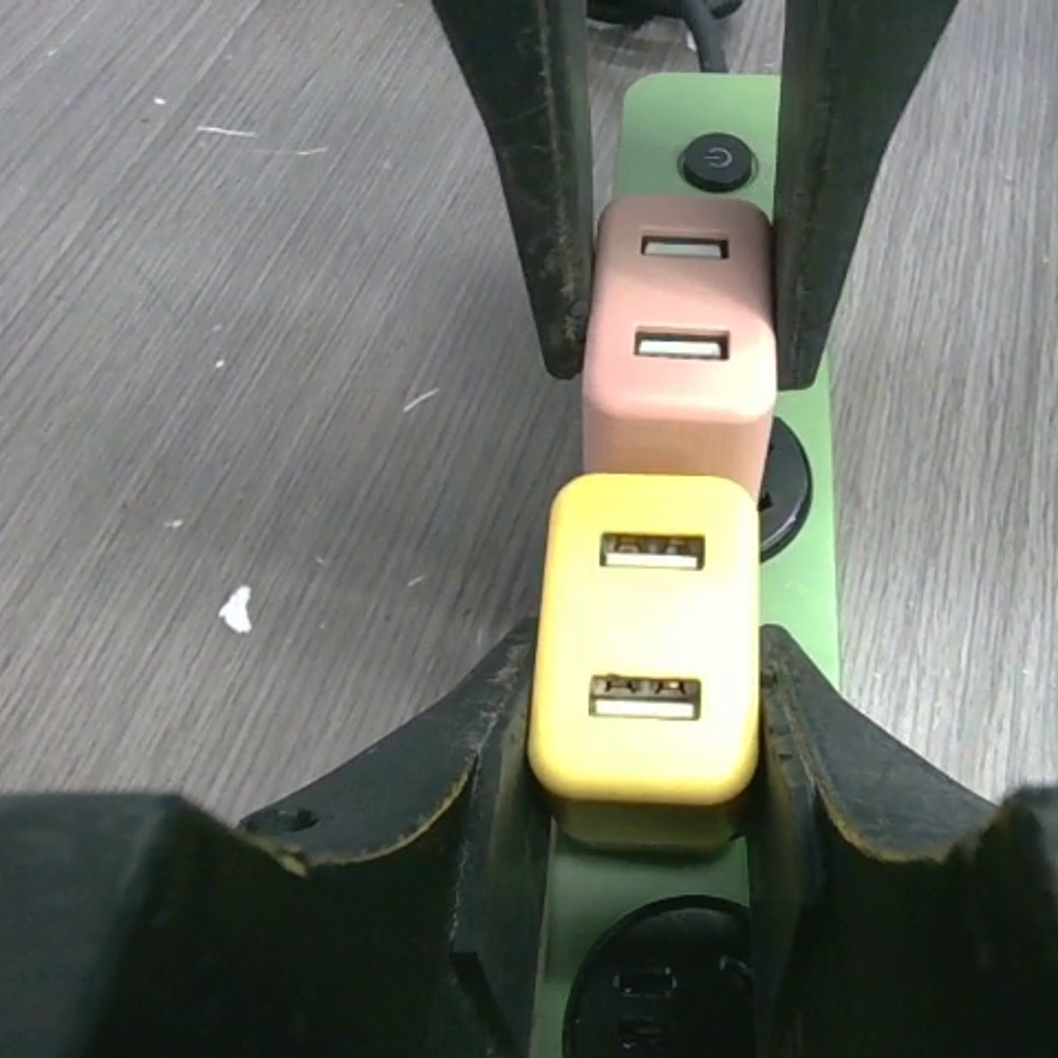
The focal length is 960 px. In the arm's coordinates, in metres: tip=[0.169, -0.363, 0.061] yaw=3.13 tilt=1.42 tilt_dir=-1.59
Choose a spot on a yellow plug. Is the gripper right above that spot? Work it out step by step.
Yellow plug: at (642, 699)
Spot straight below the gripper: (643, 649)
Error right in the image: about -0.001 m
Error up in the image: about -0.023 m
Image right, in the arm's axes = (cos(yaw), sin(yaw)) = (cos(3.13), sin(3.13)) = (-1.000, 0.012)
Image up, in the arm's axes = (-sin(yaw), cos(yaw)) = (-0.012, -1.000)
Move = error right * image right + error up * image up = -0.001 * (-1.000, 0.012) + (-0.023) * (-0.012, -1.000) = (0.001, 0.023) m
New position = tip + move = (0.169, -0.363) + (0.001, 0.023) = (0.170, -0.340) m
Length of the move = sqrt(0.001^2 + 0.023^2) = 0.023 m
Lined up (within 0.02 m)? 0.023 >= 0.02, so no
